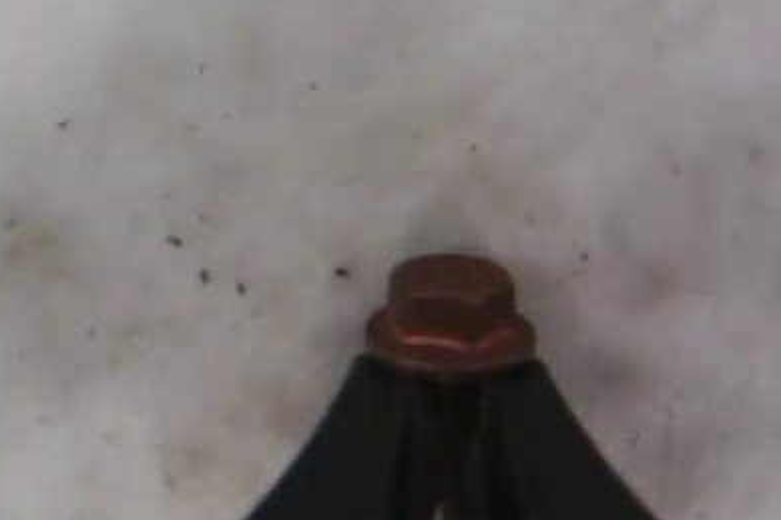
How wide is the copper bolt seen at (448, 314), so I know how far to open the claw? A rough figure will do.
roughly 0.02 m
